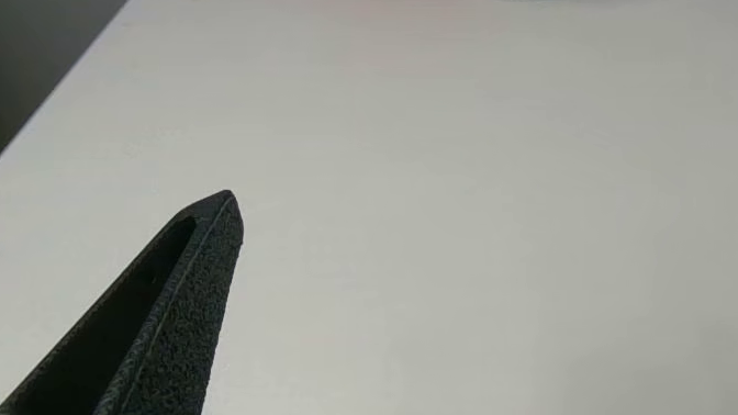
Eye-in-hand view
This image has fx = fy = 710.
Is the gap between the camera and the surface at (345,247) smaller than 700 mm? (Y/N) Y.
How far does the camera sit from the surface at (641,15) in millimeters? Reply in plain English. I'd estimate 414 mm.
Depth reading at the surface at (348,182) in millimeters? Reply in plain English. It's 345 mm away.
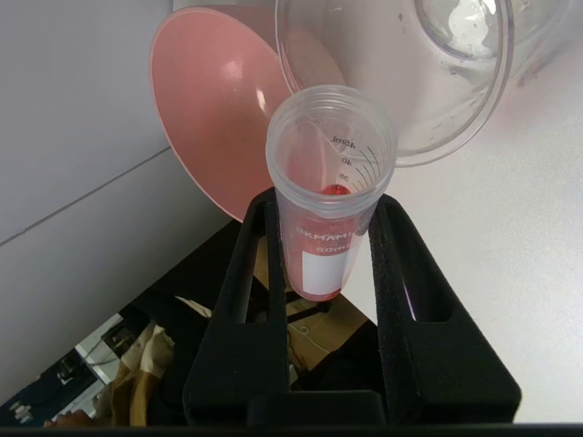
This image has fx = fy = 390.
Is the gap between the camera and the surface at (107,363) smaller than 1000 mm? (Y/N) N.
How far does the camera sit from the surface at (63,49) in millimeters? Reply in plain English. I'd estimate 272 mm.
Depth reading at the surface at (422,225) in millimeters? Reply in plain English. It's 294 mm away.
